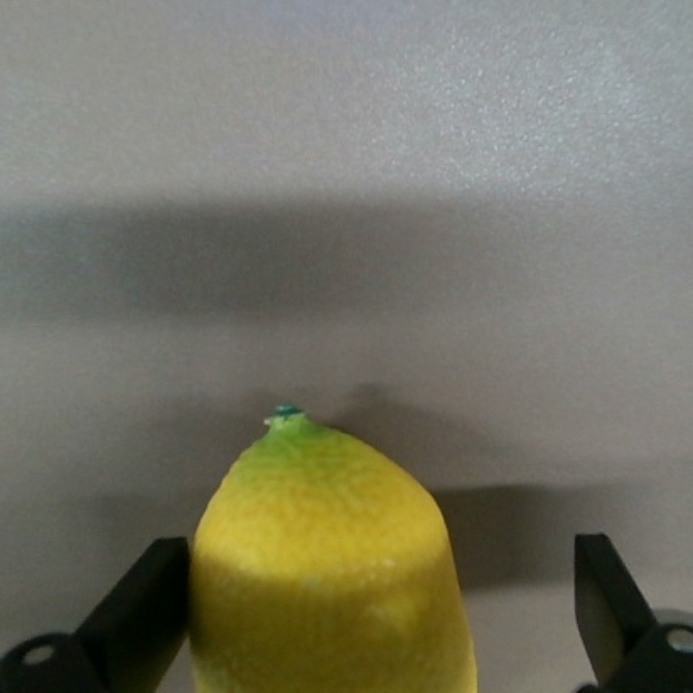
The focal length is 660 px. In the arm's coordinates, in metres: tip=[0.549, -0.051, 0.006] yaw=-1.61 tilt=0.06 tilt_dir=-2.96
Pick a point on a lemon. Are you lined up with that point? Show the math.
Lemon: at (331, 577)
Where the gripper would land: (384, 545)
Offset right in the image ≈ -0.008 m
Offset up in the image ≈ 0.017 m (measured parallel to the ground, though from here the point appears below the landing spot)
Image right, in the arm's axes = (cos(yaw), sin(yaw)) = (cos(-1.61), sin(-1.61)) = (-0.039, -0.999)
Image up, in the arm's axes = (-sin(yaw), cos(yaw)) = (0.999, -0.039)
Move = offset right × image right + offset up × image up = -0.008 × (-0.039, -0.999) + 0.017 × (0.999, -0.039) = (0.017, 0.007) m
Target = tip + move = (0.549, -0.051) + (0.017, 0.007) = (0.566, -0.044) m
Distance to move = √(0.017² + 0.007²) = 0.018 m
Lined up (within 0.02 m)? 0.018 < 0.02, so yes
